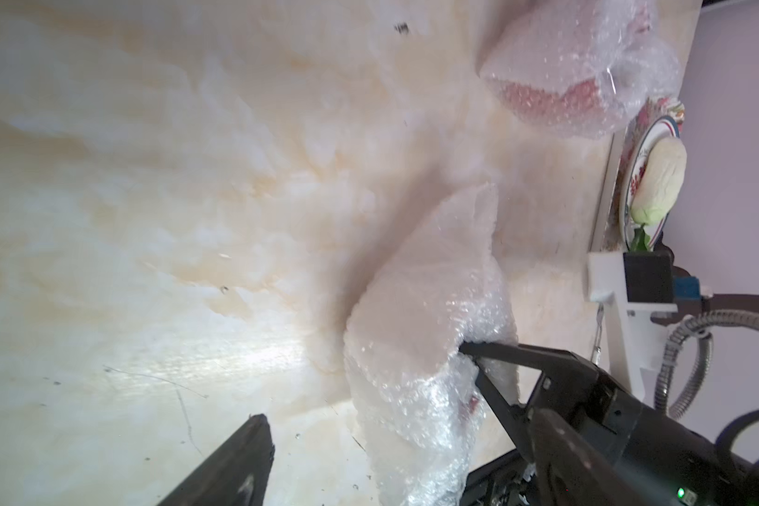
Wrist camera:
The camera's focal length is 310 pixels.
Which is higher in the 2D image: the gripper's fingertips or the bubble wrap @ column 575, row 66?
the bubble wrap @ column 575, row 66
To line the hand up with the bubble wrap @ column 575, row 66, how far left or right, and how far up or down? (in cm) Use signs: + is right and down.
[12.0, -10.3]
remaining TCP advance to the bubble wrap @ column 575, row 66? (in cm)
17.8
